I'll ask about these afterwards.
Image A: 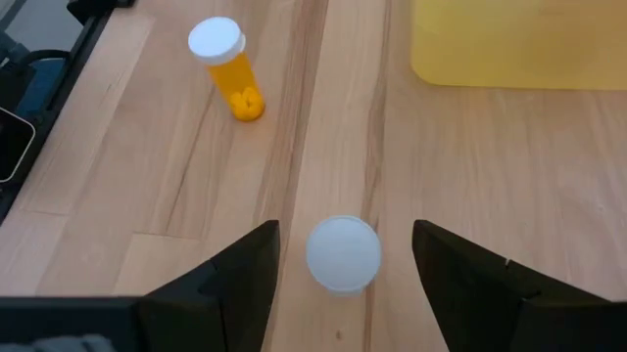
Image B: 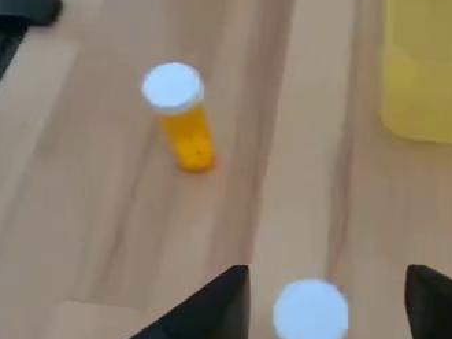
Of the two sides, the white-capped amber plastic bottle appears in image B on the right.
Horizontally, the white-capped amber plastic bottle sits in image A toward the left.
